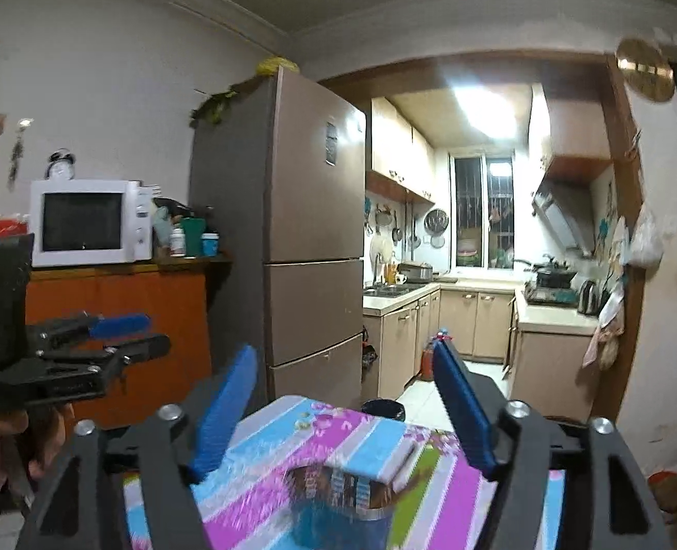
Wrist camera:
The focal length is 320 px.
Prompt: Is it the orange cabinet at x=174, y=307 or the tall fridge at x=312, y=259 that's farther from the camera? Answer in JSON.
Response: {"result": "tall fridge"}

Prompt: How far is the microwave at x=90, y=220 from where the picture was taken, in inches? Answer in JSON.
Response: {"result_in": 26.8}

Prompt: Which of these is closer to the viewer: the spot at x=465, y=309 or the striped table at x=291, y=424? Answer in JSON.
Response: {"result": "striped table at x=291, y=424"}

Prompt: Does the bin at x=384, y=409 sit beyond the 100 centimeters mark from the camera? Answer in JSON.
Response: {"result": true}

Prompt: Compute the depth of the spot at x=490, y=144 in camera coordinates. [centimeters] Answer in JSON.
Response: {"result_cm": 305.2}

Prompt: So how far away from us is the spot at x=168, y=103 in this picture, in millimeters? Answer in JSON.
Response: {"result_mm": 1161}

